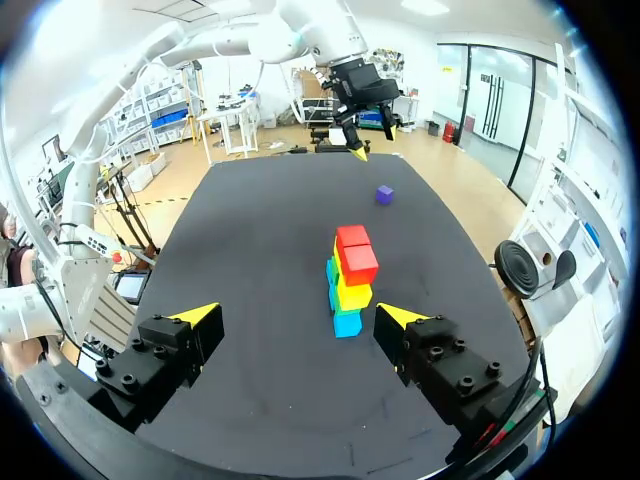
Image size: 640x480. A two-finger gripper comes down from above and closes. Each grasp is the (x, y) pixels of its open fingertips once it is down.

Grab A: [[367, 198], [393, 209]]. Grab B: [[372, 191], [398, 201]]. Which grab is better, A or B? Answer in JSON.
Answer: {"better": "B", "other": "misses"}

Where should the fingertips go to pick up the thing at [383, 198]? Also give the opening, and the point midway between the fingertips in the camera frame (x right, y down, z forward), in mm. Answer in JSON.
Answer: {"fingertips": [[371, 194], [395, 200]], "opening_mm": 59, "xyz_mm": [184, -85, 478]}

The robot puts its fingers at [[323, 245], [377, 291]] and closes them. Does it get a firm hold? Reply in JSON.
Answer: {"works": true}

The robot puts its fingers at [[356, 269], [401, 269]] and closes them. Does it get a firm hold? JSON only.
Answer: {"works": false, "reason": "finger_hits_object"}

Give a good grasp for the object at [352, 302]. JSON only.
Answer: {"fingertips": [[329, 274], [378, 272]]}

